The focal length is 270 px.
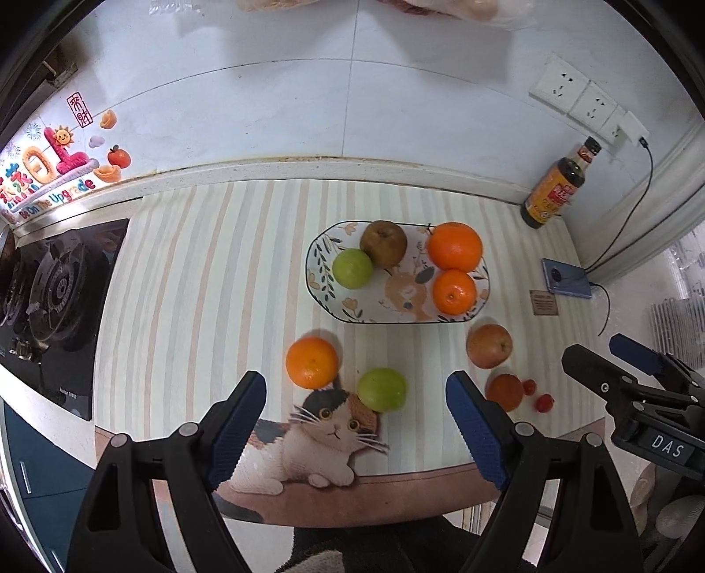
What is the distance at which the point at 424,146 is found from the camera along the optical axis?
0.388 meters

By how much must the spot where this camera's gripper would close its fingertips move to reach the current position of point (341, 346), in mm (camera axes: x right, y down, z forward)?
(-17, 27, 221)

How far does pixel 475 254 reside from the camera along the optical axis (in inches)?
13.52

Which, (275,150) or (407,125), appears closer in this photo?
(407,125)

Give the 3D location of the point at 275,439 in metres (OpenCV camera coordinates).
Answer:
(-0.101, 0.178, 0.301)

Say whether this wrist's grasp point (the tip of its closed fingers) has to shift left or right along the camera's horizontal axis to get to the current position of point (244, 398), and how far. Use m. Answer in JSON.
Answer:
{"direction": "left", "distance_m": 0.042}

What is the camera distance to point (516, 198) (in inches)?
18.53

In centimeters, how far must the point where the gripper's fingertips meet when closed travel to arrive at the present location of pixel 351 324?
23.3

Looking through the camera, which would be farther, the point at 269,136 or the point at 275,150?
the point at 275,150

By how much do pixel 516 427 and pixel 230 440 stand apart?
9.7cm

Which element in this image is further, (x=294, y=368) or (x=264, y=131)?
(x=264, y=131)

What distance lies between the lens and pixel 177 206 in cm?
40.4

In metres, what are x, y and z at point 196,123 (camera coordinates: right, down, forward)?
(-0.248, -0.277, 0.302)

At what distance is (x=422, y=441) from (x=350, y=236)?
31.0cm

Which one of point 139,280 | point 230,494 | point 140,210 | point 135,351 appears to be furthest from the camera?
point 140,210

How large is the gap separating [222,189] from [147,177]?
182 millimetres

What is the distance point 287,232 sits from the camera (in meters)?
0.404

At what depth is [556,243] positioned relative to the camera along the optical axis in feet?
1.530

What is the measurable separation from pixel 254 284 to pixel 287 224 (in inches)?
4.43

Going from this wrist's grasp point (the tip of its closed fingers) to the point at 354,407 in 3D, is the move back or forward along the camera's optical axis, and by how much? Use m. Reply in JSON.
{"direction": "forward", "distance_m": 0.196}

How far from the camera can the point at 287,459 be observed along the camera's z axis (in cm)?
29.4

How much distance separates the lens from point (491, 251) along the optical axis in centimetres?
43.1

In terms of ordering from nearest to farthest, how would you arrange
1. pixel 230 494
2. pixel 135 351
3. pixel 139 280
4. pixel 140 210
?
pixel 230 494
pixel 135 351
pixel 139 280
pixel 140 210

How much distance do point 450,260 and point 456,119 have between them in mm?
227

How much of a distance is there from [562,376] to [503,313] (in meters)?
0.174

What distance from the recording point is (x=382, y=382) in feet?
0.966

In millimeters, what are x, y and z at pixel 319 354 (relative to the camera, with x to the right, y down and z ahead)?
(-40, 62, 300)
